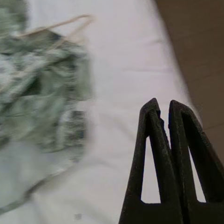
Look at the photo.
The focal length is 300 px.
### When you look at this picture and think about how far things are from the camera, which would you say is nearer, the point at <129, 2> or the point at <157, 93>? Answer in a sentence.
The point at <157, 93> is closest.

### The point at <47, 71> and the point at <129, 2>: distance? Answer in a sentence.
That's roughly 21.5 cm.

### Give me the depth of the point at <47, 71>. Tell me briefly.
Roughly 50.4 cm.

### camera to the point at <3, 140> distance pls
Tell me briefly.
Depth: 48.7 cm.

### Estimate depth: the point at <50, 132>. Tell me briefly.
Depth: 45.5 cm.

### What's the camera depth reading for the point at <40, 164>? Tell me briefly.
Looks like 44.5 cm.

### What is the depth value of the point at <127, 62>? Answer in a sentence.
It's 50.8 cm away.

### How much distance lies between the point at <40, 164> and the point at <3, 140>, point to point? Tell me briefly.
approx 8.5 cm

